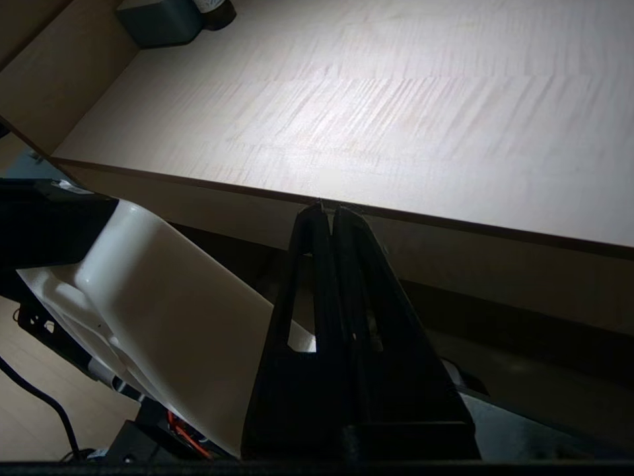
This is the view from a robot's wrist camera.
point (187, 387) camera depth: 10.3 in.
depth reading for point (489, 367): 40.0 in.
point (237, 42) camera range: 30.2 in.
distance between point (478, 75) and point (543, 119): 4.1 in.
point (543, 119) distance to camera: 17.2 in.
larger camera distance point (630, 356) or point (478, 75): Point (630, 356).
